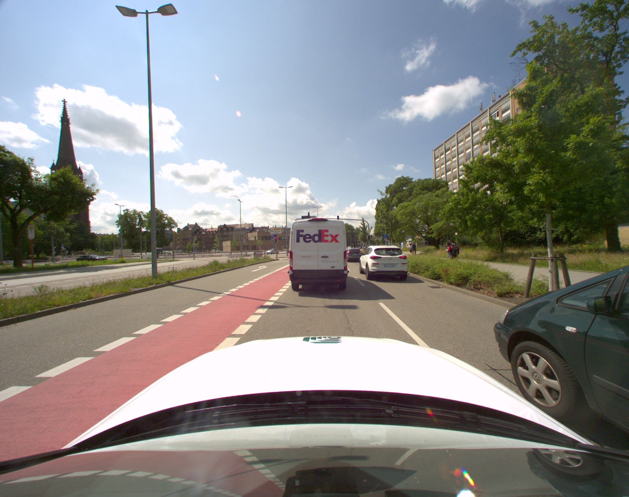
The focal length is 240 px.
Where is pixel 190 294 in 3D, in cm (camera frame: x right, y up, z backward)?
(-434, -156, -797)

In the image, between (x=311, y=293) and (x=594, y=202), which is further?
(x=594, y=202)

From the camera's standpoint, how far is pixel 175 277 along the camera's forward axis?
1093 centimetres

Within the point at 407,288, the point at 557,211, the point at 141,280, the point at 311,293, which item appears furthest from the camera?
the point at 557,211

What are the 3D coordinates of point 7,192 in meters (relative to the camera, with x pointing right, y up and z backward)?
(-26.75, 4.62, -20.19)

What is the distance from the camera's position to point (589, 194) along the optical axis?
12622 millimetres

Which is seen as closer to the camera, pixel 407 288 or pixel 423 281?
pixel 407 288

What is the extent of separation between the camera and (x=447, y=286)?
347 inches

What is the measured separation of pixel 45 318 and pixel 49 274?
17.8 meters

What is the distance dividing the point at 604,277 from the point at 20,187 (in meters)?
36.8

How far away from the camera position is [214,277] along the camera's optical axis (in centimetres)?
1272

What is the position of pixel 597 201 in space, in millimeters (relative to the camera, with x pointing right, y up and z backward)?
(14622, 2386, -12349)

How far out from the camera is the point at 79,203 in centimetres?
2365

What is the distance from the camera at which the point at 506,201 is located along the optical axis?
6157 millimetres

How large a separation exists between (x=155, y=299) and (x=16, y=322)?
2634 millimetres

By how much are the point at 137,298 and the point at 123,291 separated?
988mm

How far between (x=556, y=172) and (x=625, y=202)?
13.2m

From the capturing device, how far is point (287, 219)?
34.2 meters

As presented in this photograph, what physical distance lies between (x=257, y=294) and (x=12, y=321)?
5.25 meters

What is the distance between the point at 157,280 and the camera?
395 inches

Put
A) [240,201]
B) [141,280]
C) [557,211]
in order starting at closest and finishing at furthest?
1. [141,280]
2. [557,211]
3. [240,201]

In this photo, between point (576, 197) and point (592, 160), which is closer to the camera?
point (592, 160)

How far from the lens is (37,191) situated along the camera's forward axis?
21534 millimetres
